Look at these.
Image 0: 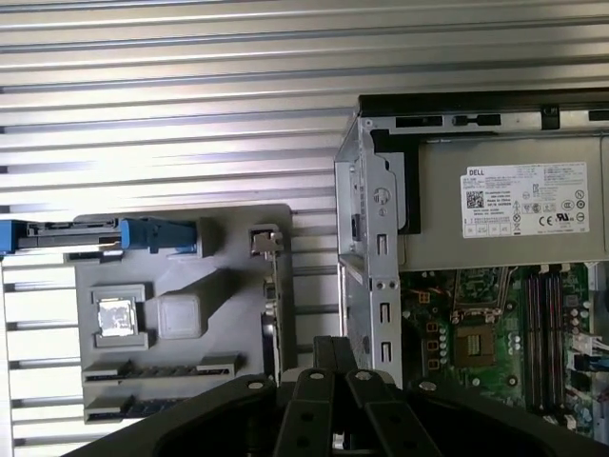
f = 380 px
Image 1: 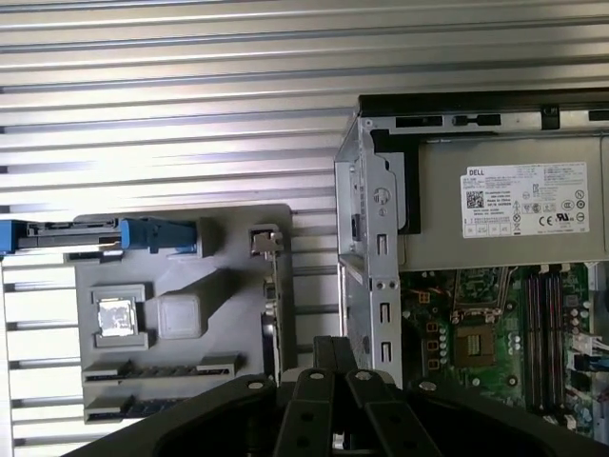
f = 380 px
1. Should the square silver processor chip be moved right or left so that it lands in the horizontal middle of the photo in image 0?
right
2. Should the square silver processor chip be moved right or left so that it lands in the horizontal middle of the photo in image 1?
right
